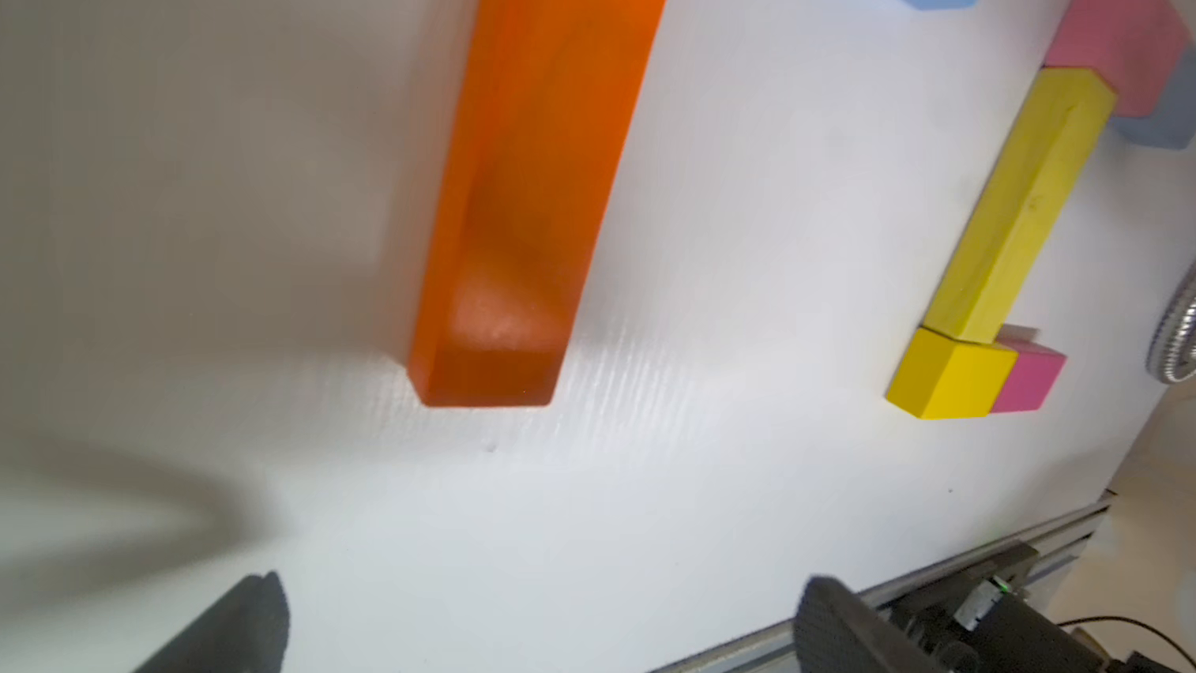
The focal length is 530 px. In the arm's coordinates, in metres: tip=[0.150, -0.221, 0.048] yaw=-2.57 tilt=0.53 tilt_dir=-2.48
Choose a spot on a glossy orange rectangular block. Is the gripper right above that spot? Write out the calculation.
Glossy orange rectangular block: at (548, 119)
Where the gripper would land: (463, 475)
Offset right in the image ≈ 0.016 m
Offset up in the image ≈ 0.074 m
Image right, in the arm's axes = (cos(yaw), sin(yaw)) = (cos(-2.57), sin(-2.57)) = (-0.841, -0.541)
Image up, in the arm's axes = (-sin(yaw), cos(yaw)) = (0.541, -0.841)
Move = offset right × image right + offset up × image up = 0.016 × (-0.841, -0.541) + 0.074 × (0.541, -0.841) = (0.027, -0.071) m
Goal = tip + move = (0.150, -0.221) + (0.027, -0.071) = (0.177, -0.292) m
Distance to move = √(0.027² + (-0.071)²) = 0.076 m
Lined up (within 0.02 m)? 0.076 ≥ 0.02, so no
